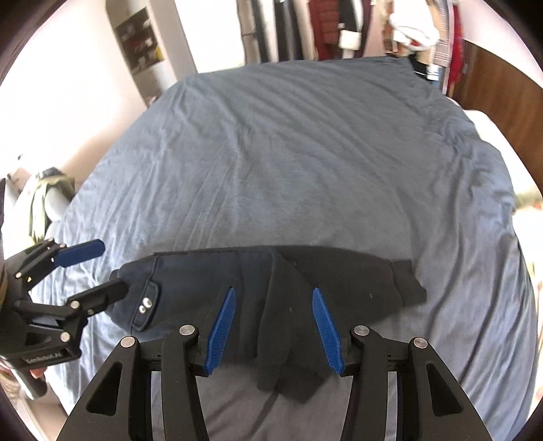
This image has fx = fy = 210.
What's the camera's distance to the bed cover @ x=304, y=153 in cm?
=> Close to 46.6 cm.
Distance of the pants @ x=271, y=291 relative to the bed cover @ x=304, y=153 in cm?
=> Around 32.6 cm, point to point.
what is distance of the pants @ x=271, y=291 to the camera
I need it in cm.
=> Estimated at 30.7 cm.
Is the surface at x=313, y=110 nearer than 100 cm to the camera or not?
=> Yes.
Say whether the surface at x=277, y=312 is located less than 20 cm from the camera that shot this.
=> No.
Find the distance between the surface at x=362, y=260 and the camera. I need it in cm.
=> Depth: 31.7 cm.
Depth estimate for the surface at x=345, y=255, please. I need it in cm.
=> The depth is 32.4 cm.
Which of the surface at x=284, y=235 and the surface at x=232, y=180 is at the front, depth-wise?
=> Looks like the surface at x=284, y=235.
